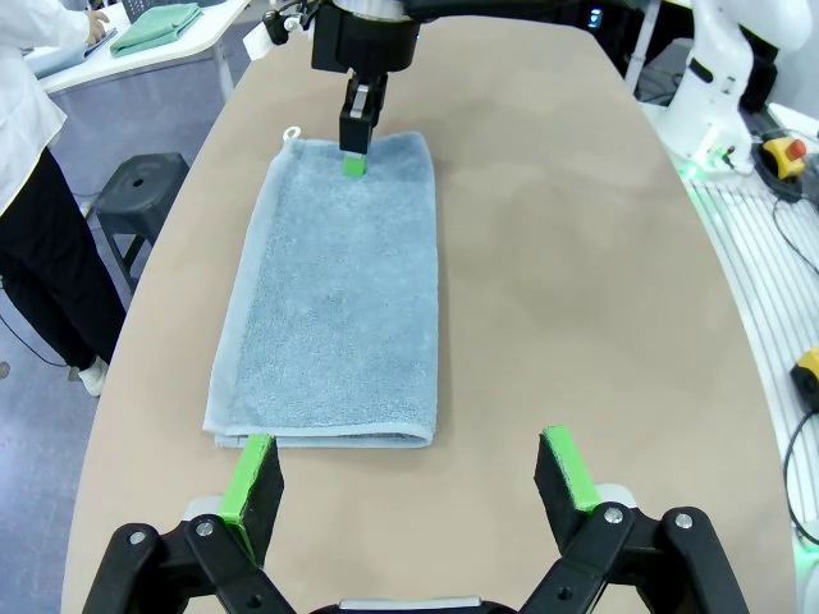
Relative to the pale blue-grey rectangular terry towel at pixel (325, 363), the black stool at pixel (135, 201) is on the left in the image.
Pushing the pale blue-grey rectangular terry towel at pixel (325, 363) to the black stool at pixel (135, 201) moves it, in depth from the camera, farther
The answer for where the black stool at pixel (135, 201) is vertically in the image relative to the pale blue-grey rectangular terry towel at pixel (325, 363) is up.
